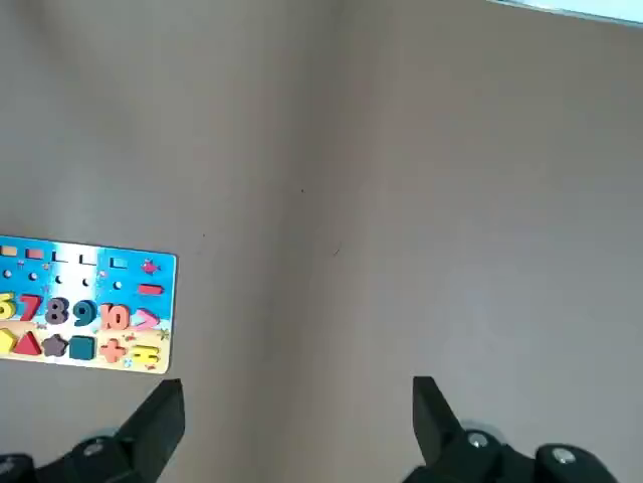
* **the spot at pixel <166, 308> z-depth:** 56.4 centimetres
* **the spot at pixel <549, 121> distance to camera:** 55.9 centimetres
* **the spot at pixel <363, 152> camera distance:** 55.7 centimetres
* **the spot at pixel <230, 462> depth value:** 59.0 centimetres
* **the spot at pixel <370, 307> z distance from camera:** 57.5 centimetres
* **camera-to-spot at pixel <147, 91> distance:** 54.3 centimetres
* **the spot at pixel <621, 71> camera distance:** 55.5 centimetres
